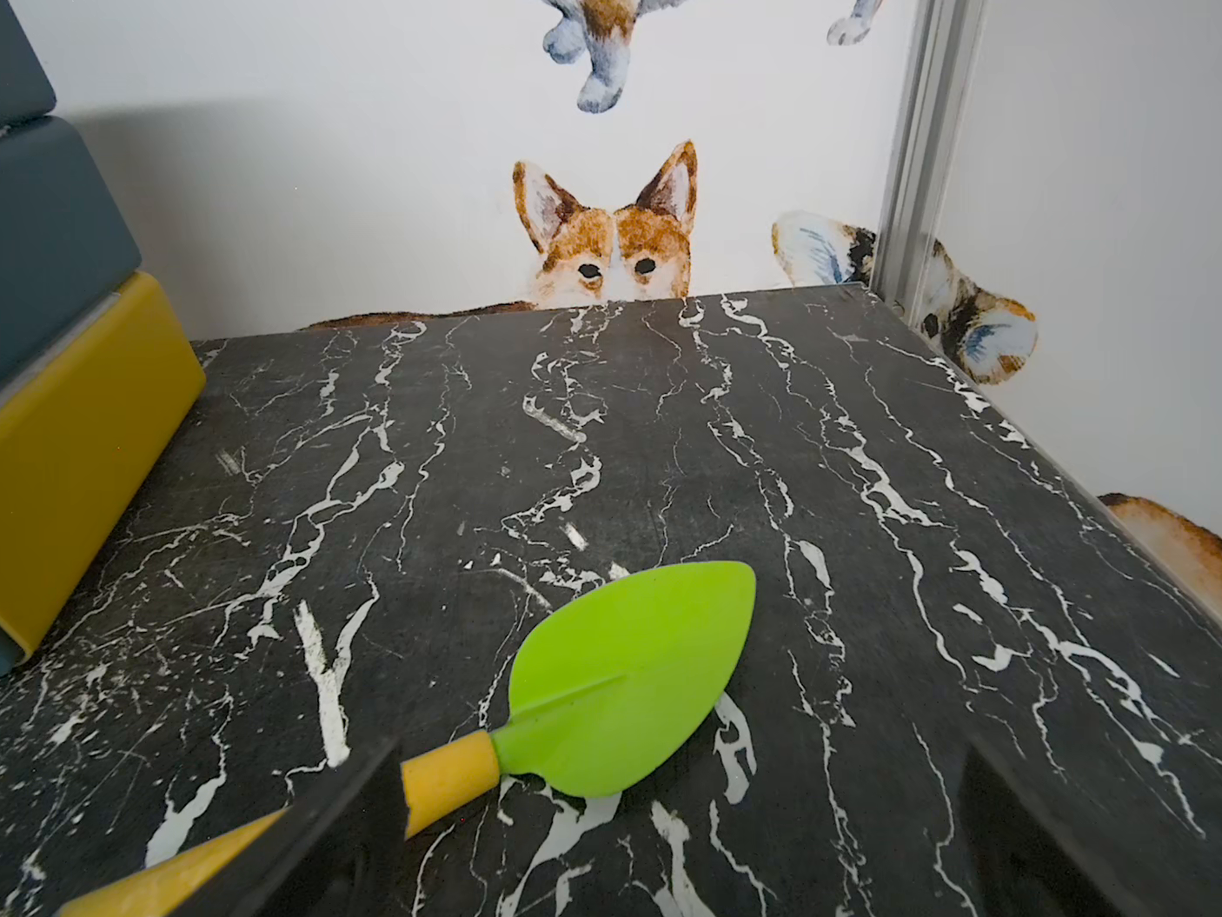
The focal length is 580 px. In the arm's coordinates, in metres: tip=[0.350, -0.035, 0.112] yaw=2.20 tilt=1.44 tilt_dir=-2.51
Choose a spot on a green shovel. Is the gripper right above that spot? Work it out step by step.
Green shovel: at (626, 664)
Spot straight below the gripper: below the image
Gap right in the image ≈ -0.024 m
Gap up in the image ≈ 0.086 m
Image right, in the arm's axes = (cos(yaw), sin(yaw)) = (cos(2.20), sin(2.20)) = (-0.589, 0.808)
Image up, in the arm's axes = (-sin(yaw), cos(yaw)) = (-0.808, -0.589)
Move = gap right × image right + gap up × image up = -0.024 × (-0.589, 0.808) + 0.086 × (-0.808, -0.589) = (-0.055, -0.070) m
Target = tip + move = (0.350, -0.035) + (-0.055, -0.070) = (0.295, -0.105) m
Length of the move = √((-0.055)² + (-0.070)²) = 0.089 m
Lined up (within 0.02 m)? 0.089 ≥ 0.02, so no
